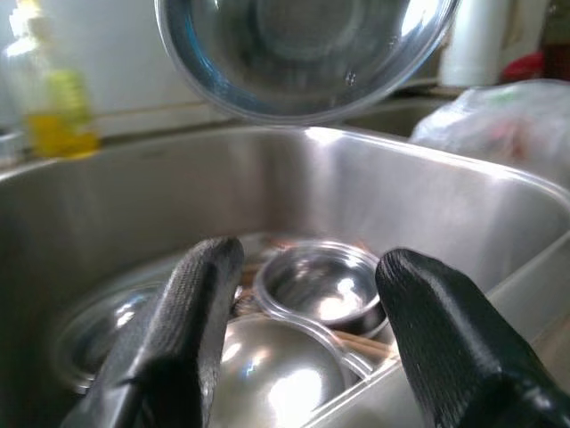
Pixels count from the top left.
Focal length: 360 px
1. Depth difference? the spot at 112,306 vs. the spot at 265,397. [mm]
It's 102 millimetres farther away.
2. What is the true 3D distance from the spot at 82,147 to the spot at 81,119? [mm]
Around 34 millimetres, point to point.
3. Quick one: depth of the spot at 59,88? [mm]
That's 401 millimetres.
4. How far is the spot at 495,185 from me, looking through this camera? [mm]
About 350 millimetres.
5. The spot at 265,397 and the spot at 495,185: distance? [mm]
~294 millimetres
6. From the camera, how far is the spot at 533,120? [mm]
370 millimetres, roughly.
